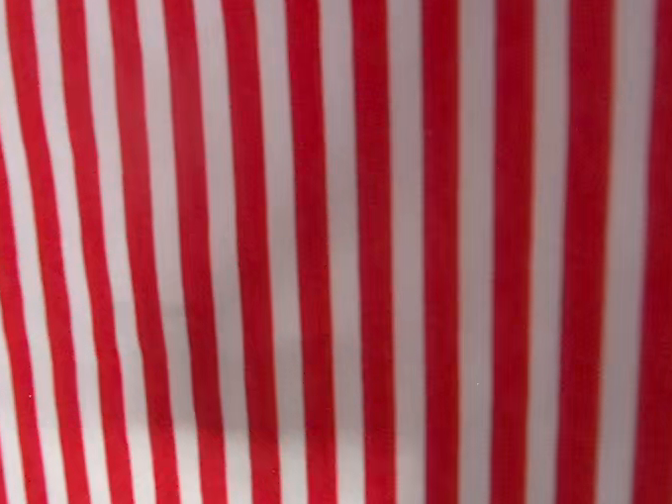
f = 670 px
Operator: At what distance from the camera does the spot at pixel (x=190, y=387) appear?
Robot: 4.5 inches
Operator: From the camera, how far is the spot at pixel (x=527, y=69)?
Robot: 3.8 inches
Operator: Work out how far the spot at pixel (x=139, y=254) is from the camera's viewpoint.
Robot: 4.3 inches
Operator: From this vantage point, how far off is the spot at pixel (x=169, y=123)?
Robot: 4.1 inches
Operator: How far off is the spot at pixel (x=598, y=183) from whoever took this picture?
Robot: 3.9 inches
